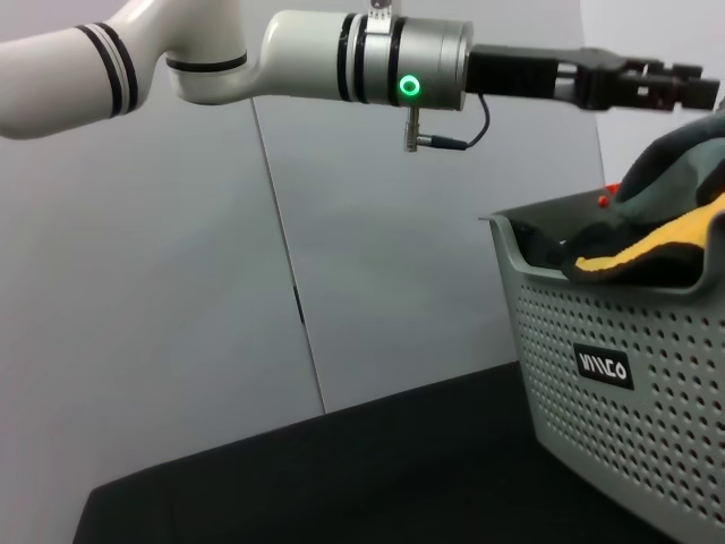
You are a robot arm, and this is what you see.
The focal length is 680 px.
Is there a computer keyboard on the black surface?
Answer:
No, there is no keyboard on the black surface.
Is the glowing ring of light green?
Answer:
Yes, it's green.
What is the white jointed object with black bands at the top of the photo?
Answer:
A robot arm
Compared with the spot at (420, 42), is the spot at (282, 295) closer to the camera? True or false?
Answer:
false
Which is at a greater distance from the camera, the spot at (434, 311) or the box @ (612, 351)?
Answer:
the spot at (434, 311)
